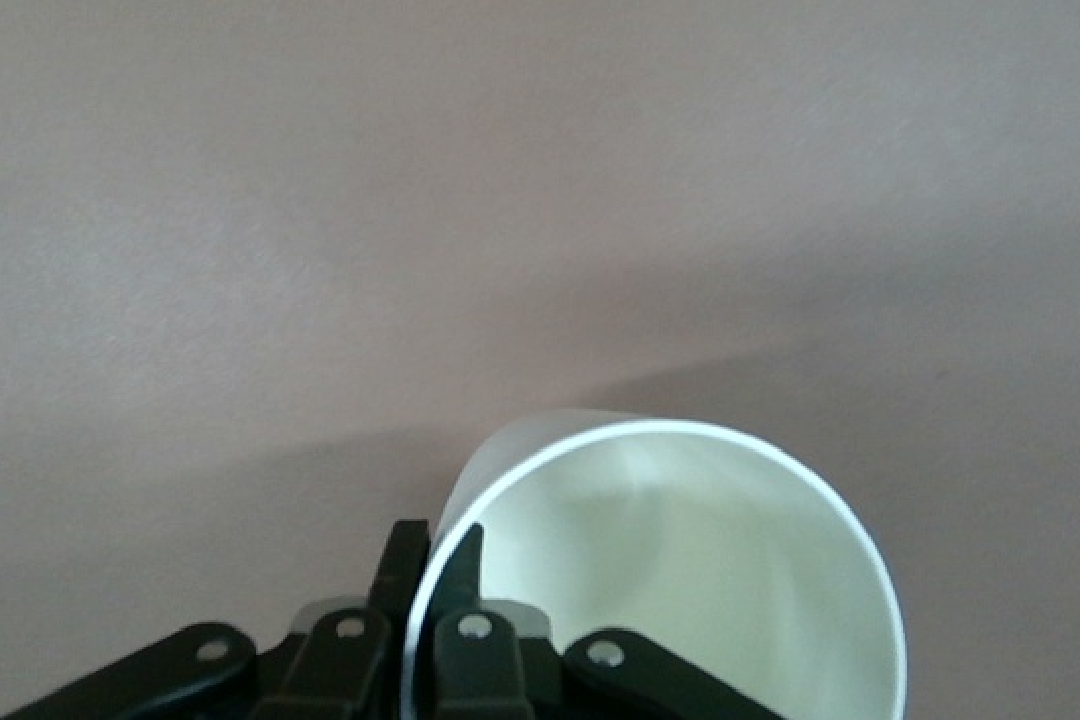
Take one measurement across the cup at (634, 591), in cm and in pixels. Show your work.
Real size ≈ 8.2 cm
Edge pixels: (417, 591), (891, 591)
Apparent size = 891 - 417 = 474 px
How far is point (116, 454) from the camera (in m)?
0.27
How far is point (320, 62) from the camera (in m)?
0.27
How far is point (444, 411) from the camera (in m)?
0.27
